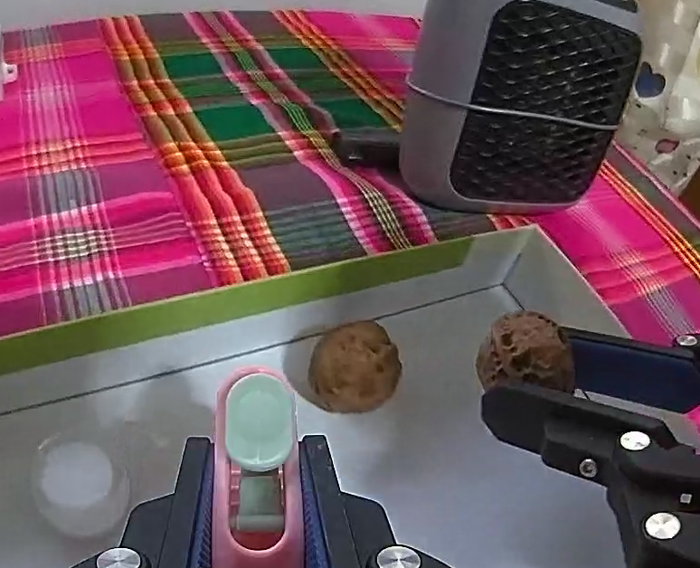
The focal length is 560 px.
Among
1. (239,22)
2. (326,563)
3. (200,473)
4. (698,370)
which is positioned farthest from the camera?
(239,22)

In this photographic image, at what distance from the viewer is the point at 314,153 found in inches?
11.17

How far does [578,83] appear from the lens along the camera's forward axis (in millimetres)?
229

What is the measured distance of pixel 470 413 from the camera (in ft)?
0.628

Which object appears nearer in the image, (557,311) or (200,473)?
(200,473)

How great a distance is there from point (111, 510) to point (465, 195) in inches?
7.77

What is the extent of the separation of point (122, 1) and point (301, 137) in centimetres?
27.3

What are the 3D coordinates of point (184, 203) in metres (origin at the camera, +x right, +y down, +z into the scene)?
(-0.070, -0.035, 0.231)

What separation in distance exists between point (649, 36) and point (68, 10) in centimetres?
66.6

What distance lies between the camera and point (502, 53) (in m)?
0.208

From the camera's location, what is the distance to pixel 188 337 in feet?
0.539

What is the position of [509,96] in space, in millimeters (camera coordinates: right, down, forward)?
(70, -79, 222)

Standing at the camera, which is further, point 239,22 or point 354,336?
point 239,22

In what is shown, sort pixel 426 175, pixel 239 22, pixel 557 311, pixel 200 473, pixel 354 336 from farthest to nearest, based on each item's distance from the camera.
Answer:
pixel 239 22 > pixel 426 175 > pixel 557 311 > pixel 354 336 > pixel 200 473

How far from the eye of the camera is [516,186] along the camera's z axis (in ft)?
0.840

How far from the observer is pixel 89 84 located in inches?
11.53

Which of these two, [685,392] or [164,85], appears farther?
[164,85]

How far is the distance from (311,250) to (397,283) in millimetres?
49

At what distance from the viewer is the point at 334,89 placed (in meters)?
0.348

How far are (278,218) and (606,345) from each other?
0.472 ft

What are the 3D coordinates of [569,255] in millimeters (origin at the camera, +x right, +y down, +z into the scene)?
(114, -15, 273)

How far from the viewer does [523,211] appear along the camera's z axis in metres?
0.280

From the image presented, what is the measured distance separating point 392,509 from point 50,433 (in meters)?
0.107
